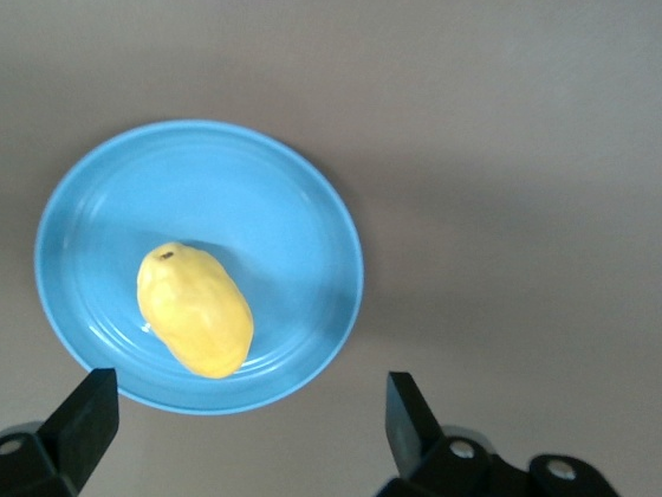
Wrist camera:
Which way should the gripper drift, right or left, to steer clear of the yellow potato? right
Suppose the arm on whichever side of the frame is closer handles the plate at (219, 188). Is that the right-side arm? no
